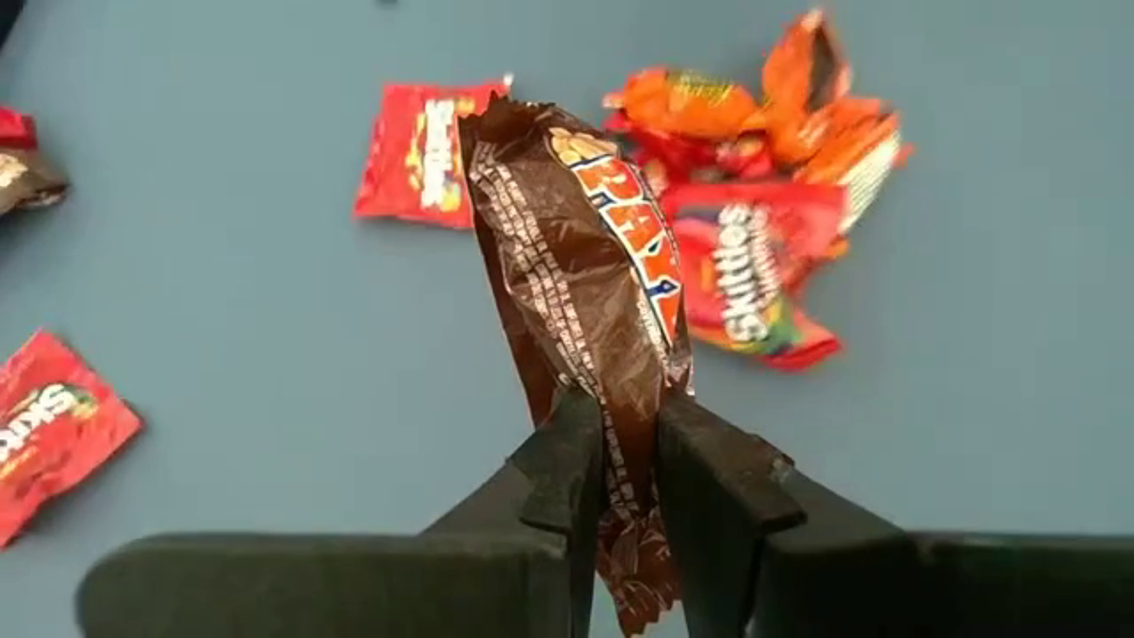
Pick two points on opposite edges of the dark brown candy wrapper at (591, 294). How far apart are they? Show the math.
Actual span ≈ 9.6 cm
Edge pixels: (537, 105), (678, 596)
Span in the image = √((678 − 537)² + (596 − 105)²) = 511 px
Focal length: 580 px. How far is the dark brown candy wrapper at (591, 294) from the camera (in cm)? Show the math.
Distance from the camera = focal length × actual span ÷ span in the image = 580 × 9.6 ÷ 511 = 10.9 cm
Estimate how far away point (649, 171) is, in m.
0.271
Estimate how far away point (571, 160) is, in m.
0.109
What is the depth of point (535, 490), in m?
0.067
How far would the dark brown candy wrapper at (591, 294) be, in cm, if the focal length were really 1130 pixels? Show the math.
Distance from the camera = focal length × actual span ÷ span in the image = 1130 × 9.6 ÷ 511 = 21.2 cm
